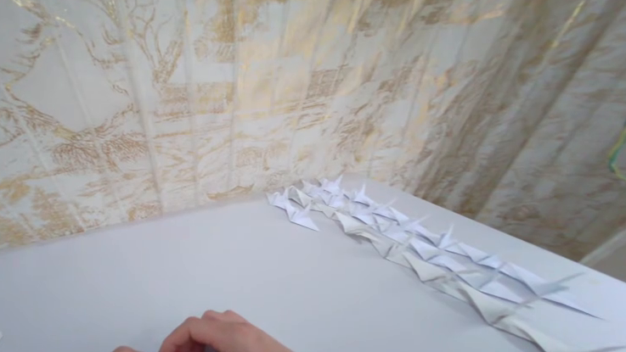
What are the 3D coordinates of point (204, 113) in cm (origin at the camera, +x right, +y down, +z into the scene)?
(-14.8, -11.7, 34.4)

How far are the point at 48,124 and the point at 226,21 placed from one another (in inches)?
10.27

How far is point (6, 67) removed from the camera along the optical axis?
17.2cm

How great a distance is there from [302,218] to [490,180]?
792 mm

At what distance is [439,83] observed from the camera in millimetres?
702

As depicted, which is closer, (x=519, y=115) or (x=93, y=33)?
(x=93, y=33)

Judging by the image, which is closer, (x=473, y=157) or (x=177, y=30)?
(x=177, y=30)

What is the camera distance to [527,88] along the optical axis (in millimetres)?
920

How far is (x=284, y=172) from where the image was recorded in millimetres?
569

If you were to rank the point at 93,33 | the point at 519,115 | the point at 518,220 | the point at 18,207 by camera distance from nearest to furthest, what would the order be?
the point at 93,33 → the point at 18,207 → the point at 519,115 → the point at 518,220

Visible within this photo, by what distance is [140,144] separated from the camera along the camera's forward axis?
0.310 meters

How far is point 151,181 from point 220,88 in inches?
8.32

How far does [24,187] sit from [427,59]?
0.786 meters

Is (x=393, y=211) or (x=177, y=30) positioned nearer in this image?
(x=177, y=30)

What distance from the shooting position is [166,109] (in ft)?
1.000

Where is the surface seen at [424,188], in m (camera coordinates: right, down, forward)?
(0.328, 0.053, 1.021)

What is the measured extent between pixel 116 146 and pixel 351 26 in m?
0.414

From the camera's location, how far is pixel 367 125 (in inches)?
26.44

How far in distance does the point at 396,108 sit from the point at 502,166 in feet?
1.696

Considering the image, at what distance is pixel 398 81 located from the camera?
25.11 inches

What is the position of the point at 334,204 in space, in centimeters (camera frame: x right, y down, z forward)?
(3.4, 7.4, 57.5)

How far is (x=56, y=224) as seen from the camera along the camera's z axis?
0.306 m

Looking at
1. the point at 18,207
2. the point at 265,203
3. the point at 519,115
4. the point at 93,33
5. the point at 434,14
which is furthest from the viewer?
the point at 519,115
